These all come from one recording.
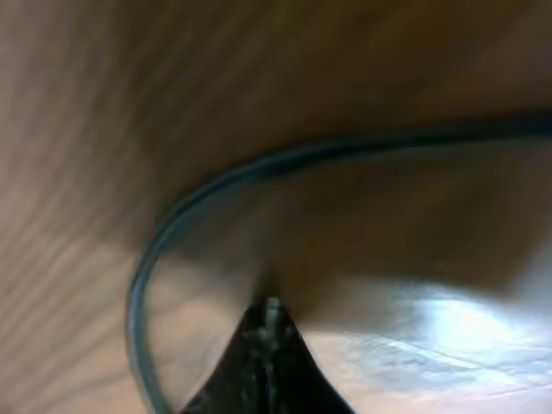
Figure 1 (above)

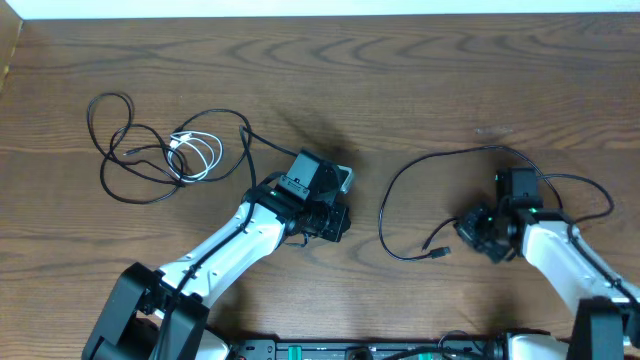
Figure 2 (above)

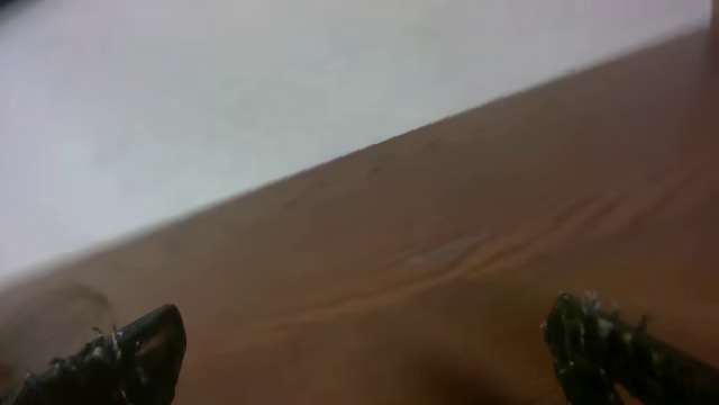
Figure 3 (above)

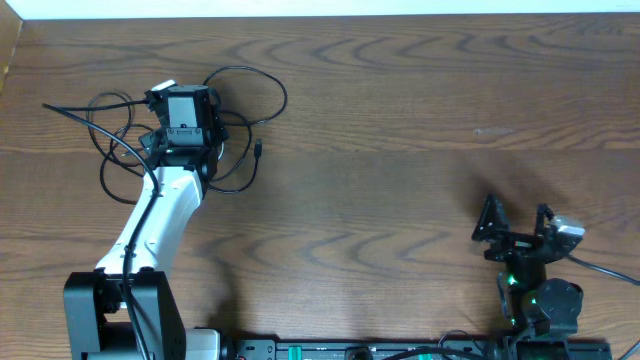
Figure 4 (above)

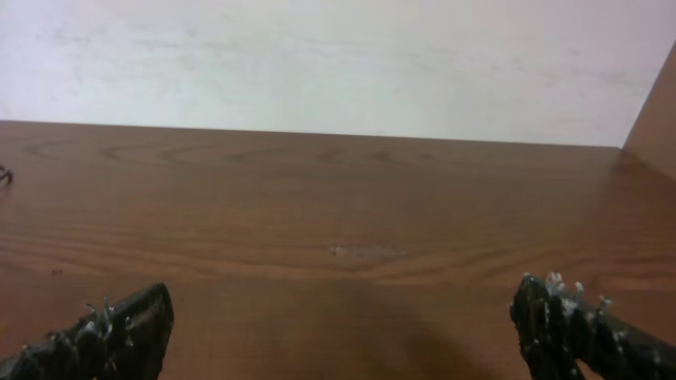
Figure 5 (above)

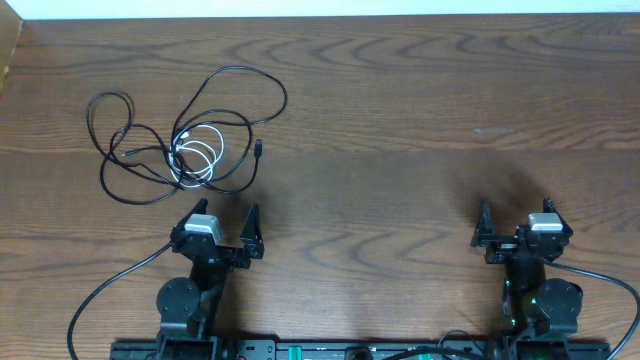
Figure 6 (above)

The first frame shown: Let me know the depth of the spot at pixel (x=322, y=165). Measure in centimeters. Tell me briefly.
7.2 cm from the camera.

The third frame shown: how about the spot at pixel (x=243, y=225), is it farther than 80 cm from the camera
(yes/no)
No

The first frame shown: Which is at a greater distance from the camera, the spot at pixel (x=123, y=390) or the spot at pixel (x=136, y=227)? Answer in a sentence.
That would be the spot at pixel (x=123, y=390).

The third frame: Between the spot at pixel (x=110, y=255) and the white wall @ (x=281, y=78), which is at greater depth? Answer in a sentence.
That would be the spot at pixel (x=110, y=255).

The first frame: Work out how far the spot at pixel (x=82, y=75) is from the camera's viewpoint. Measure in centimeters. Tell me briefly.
Looks like 7.7 cm.

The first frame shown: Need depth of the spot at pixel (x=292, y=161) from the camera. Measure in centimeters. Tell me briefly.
About 7.3 cm.

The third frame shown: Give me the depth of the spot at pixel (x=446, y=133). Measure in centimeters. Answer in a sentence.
It's roughly 53.5 cm from the lens.

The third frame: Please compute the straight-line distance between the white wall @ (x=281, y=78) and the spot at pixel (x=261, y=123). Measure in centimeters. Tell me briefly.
Best guess: 7.8 cm.

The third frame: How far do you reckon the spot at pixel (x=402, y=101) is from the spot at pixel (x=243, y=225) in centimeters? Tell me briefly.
roughly 30.7 cm

